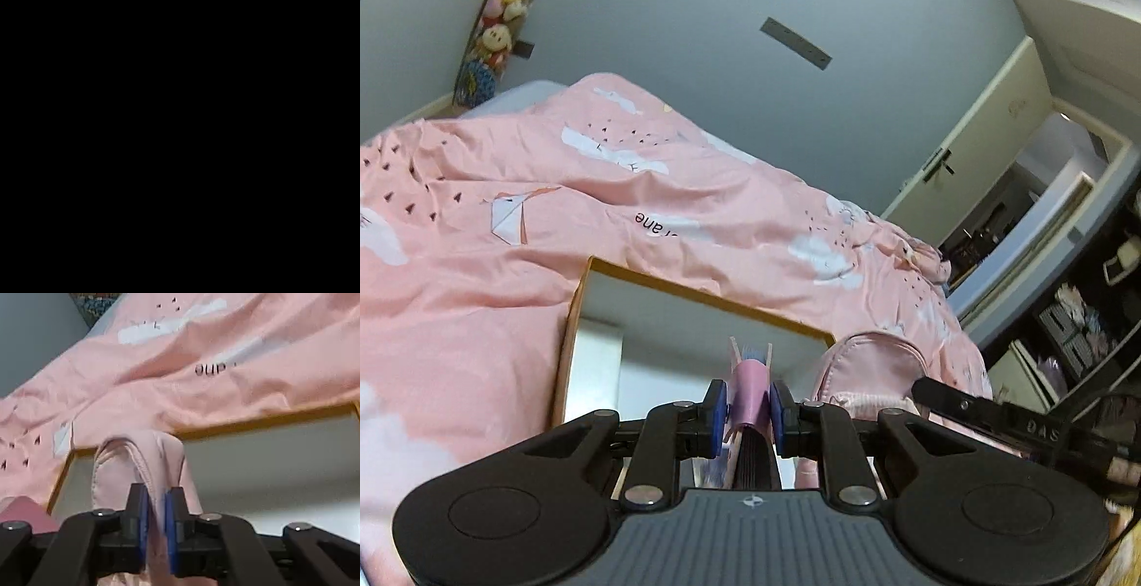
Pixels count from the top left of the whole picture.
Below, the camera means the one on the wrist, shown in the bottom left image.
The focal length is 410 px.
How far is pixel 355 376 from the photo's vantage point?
1.484 ft

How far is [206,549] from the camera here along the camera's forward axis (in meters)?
0.10

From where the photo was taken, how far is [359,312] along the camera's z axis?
50.3 centimetres

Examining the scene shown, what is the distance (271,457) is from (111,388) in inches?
12.78

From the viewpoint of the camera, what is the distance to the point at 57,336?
1.99 meters

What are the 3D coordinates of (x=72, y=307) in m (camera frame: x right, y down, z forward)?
(-0.582, -0.707, 2.108)

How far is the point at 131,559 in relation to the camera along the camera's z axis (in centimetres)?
9.7

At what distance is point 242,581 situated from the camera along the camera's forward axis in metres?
0.07

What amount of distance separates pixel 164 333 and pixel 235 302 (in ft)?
0.43

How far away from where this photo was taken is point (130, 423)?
52.9 centimetres

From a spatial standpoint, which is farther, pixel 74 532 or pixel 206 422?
pixel 206 422

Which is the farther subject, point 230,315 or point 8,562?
point 230,315

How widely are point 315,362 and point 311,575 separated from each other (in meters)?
0.45

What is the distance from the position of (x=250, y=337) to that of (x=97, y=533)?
1.776 ft

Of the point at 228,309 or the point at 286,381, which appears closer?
the point at 286,381

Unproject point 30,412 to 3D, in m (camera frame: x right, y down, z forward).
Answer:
(-0.258, -0.043, 0.683)

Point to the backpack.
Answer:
[143,467]

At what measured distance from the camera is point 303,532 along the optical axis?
0.10m
